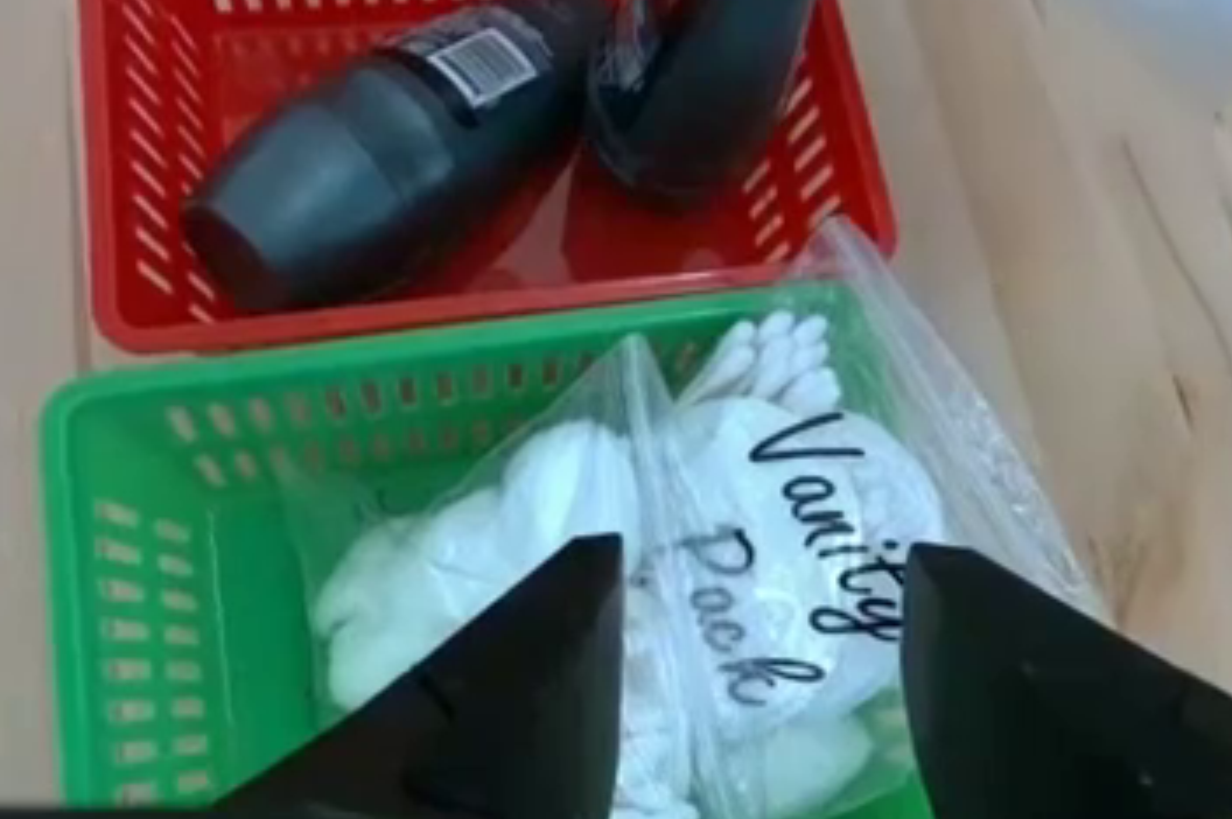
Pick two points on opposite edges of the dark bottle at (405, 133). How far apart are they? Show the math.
Actual size ≈ 4.2 cm
Edges: (353, 59), (470, 226)
Apparent size = √((470 - 353)² + (226 - 59)²) = 204 px
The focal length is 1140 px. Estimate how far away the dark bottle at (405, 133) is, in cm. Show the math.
Distance = focal length · actual size / apparent size = 1140 · 4.2 / 204 = 23.5 cm
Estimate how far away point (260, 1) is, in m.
0.27
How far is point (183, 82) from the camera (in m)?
0.26
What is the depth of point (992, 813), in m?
0.08
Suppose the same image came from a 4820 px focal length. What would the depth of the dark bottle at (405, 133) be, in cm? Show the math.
Distance = focal length · actual size / apparent size = 4820 · 4.2 / 204 = 99.2 cm
